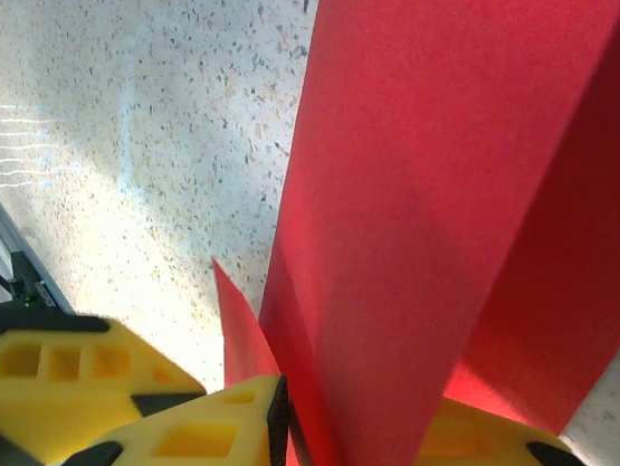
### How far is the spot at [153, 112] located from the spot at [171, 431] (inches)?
6.3 inches

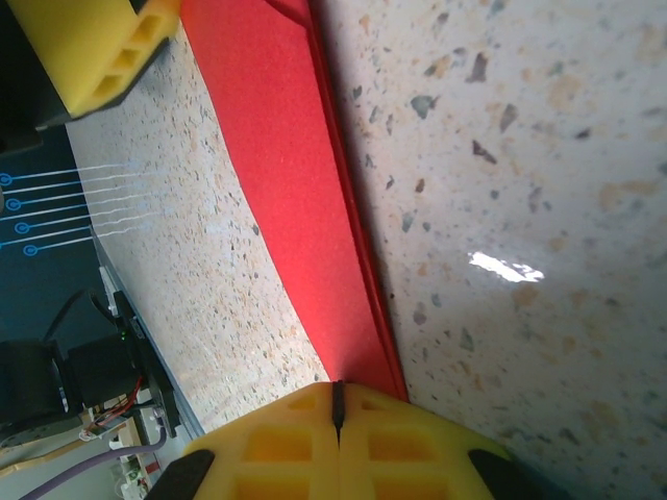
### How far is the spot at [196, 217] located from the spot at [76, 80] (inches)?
2.4 inches

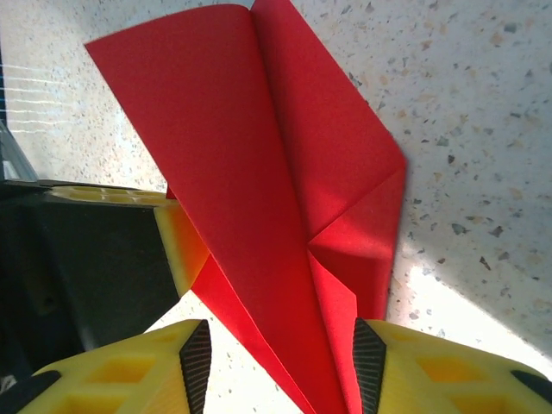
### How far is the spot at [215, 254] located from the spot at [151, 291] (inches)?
1.1 inches

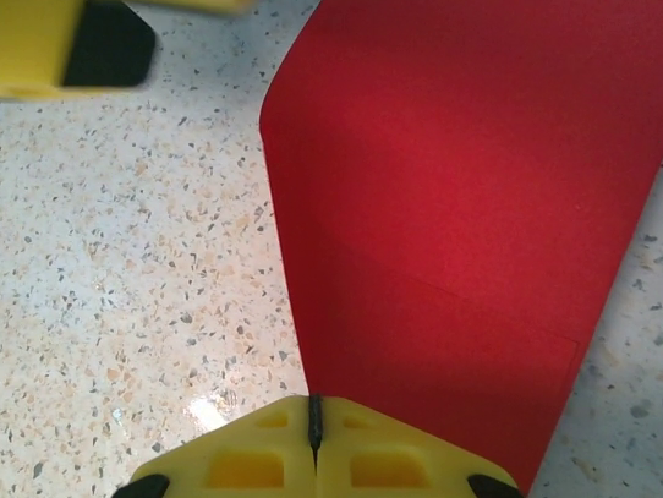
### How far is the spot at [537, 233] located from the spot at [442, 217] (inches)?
1.0 inches

